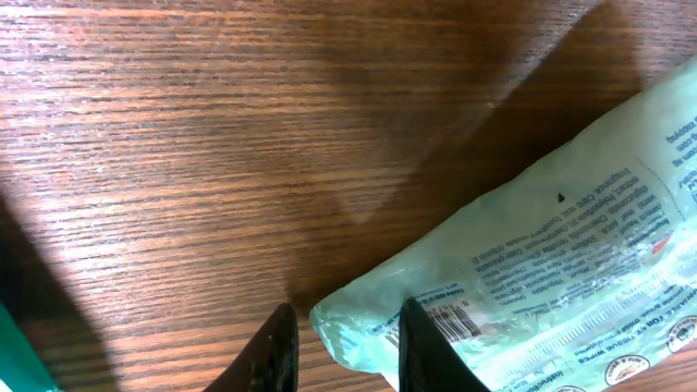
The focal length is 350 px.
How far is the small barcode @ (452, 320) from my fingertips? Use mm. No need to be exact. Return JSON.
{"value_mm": 28}
